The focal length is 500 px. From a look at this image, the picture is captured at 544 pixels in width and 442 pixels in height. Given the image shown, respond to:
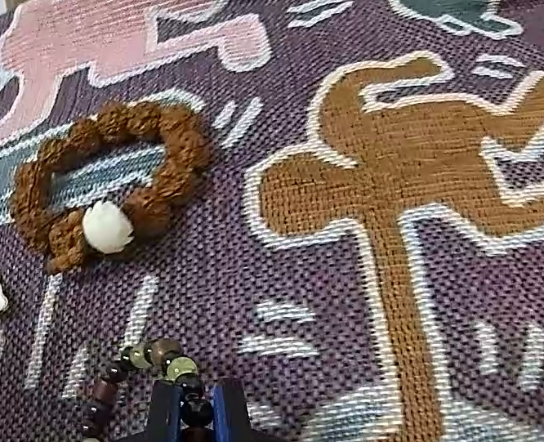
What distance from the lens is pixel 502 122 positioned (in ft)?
0.69

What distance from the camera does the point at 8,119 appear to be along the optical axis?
27.7 centimetres

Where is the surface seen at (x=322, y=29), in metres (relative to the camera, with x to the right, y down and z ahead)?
(0.031, -0.109, 0.272)

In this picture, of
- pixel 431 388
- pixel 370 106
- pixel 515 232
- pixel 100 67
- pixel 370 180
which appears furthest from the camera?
pixel 100 67

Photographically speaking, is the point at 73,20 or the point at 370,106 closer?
the point at 370,106

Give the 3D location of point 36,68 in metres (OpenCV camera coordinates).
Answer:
(-0.153, -0.106, 0.300)

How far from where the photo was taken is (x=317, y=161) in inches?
8.45

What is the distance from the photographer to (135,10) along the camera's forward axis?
1.000 feet

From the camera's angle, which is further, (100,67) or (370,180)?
(100,67)

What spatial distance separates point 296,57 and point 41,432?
0.715 feet

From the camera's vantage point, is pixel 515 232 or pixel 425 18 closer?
pixel 515 232

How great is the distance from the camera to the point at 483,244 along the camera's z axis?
0.589ft

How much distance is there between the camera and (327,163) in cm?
21.3

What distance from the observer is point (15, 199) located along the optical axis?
20.3 cm

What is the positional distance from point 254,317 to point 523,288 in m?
0.10

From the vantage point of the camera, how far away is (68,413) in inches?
6.35

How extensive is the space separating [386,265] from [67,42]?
0.839 feet

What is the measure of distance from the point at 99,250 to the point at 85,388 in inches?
2.03

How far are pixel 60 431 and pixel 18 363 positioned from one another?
0.04m

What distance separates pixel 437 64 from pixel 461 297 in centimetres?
13.4

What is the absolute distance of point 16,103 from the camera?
284 millimetres

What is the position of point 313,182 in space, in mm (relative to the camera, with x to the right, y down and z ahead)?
(17, -16, 208)

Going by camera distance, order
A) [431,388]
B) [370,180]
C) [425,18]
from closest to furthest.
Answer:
[431,388] → [370,180] → [425,18]
